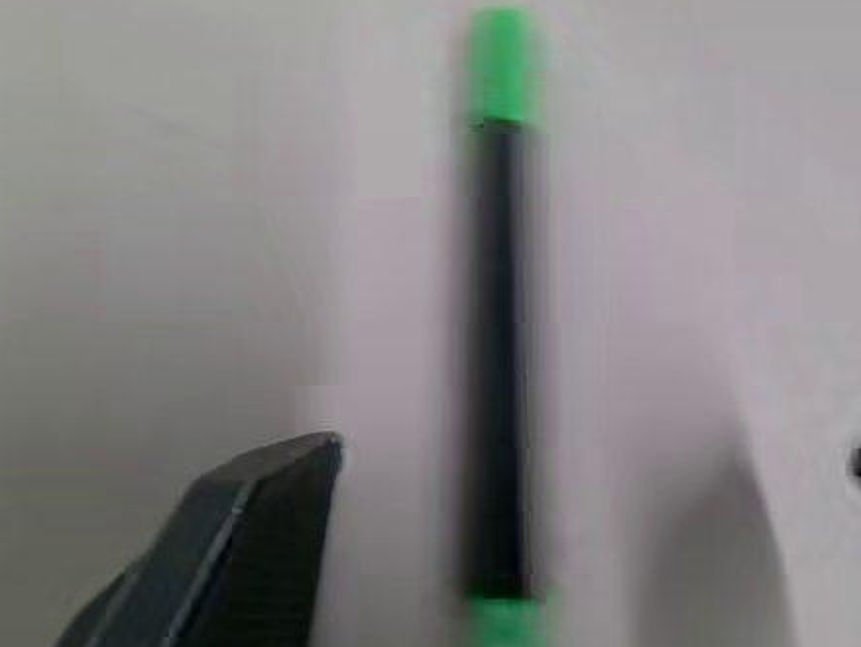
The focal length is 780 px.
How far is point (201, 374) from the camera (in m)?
0.109
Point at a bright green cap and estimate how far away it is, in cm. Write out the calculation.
Position in the image: (504, 54)
Edge pixels: (470, 65), (533, 65)
Apparent size = 533 - 470 = 63 px
Actual size ≈ 1.2 cm
Distance from the camera = focal length · actual size / apparent size = 780 · 1.2 / 63 = 14.9 cm
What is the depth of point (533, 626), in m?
0.103
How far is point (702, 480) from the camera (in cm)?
11.8
